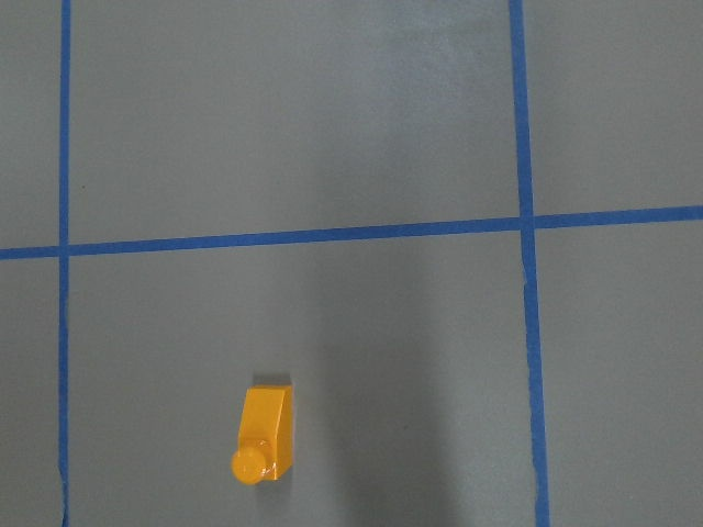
Prompt: Tell me which of pixel (67, 212) and pixel (526, 66) sits nearer to the lens.
Response: pixel (526, 66)

Prompt: What distance separates pixel (303, 277) from the camera? In cm, please.
Response: 41.5 cm

Prompt: Say whether pixel (292, 337) is located less than 90 cm from the camera that shot this.
Response: yes

Prompt: How much distance separates the camera from pixel (502, 53)? In cm, please.
Response: 39.2 cm

Prompt: Which is farther from the spot the photo was taken from, pixel (130, 321) or pixel (483, 334)?
Response: pixel (130, 321)

Prompt: Using depth, how far is pixel (67, 212) from pixel (303, 277)? In cm, please.
Response: 23.1 cm

